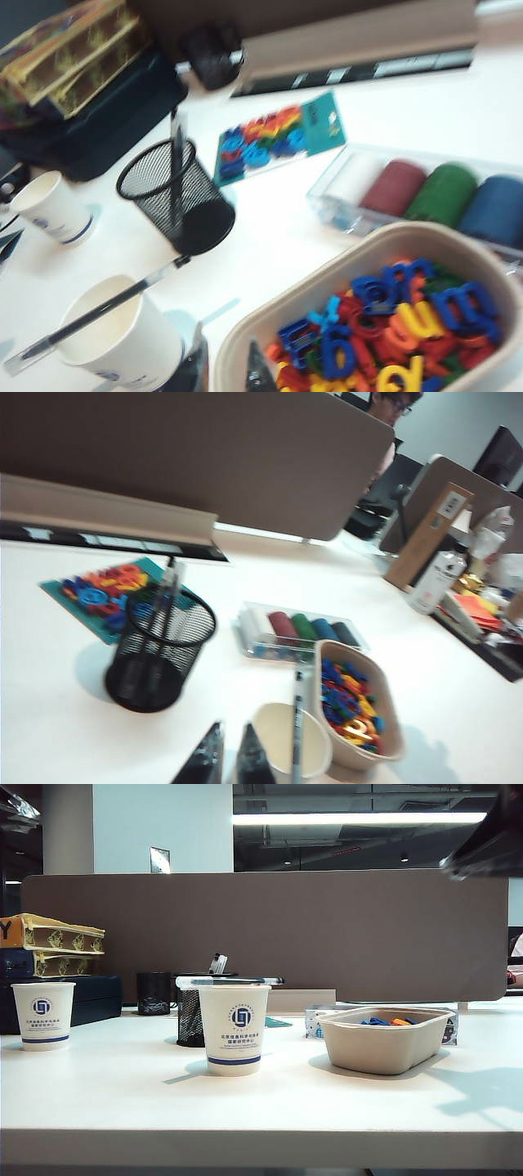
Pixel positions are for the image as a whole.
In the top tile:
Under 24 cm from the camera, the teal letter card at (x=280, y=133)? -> no
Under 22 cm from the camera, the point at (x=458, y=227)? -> no
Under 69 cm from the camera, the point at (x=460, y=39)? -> yes
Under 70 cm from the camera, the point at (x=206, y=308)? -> yes
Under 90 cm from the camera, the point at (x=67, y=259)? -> yes
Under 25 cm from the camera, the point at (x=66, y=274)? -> no
